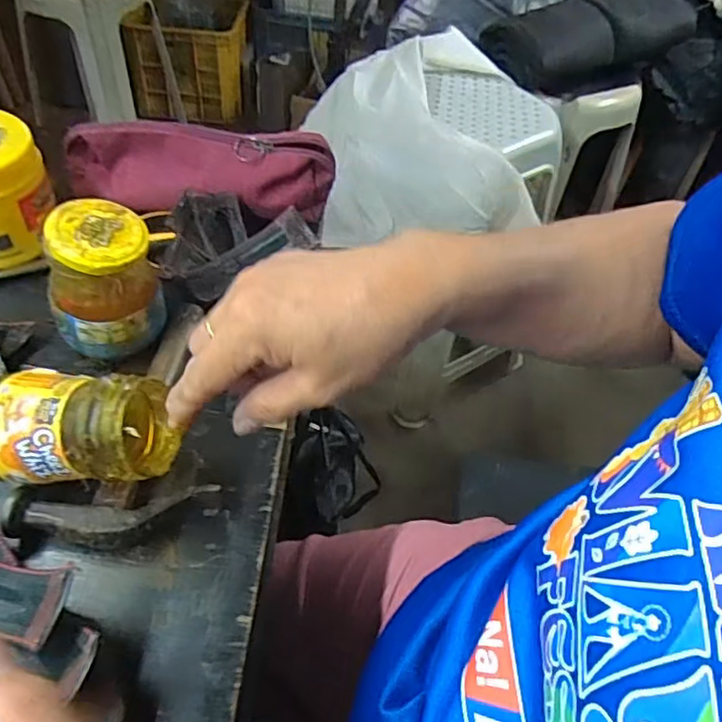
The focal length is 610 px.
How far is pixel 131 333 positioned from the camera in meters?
0.40

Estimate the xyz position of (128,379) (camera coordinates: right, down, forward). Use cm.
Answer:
(-12.4, 1.0, 32.3)

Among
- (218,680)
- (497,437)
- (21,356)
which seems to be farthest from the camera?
(497,437)

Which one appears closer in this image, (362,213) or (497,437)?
(362,213)

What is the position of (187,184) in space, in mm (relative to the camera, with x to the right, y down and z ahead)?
(-147, -150, 517)

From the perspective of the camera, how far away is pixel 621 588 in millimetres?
198

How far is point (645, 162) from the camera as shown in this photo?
5.266 ft

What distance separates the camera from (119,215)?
390 mm

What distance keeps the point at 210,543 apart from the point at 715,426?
267mm

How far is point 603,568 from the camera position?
20.8 centimetres

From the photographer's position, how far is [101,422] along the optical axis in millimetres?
303

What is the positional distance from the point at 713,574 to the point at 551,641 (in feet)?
0.22

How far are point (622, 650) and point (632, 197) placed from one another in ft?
5.84

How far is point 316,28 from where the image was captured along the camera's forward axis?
1910 mm

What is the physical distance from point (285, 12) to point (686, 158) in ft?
4.45

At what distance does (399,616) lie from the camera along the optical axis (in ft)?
1.28

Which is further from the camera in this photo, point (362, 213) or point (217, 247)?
point (362, 213)

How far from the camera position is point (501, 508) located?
62.2 cm

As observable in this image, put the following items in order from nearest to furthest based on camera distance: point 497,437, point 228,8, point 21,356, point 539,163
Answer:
point 21,356 < point 539,163 < point 497,437 < point 228,8

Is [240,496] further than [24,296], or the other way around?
[24,296]

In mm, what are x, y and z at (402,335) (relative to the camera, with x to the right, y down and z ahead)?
(18, -11, 264)

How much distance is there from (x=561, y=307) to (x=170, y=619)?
0.26 meters

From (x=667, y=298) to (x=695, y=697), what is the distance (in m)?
0.22
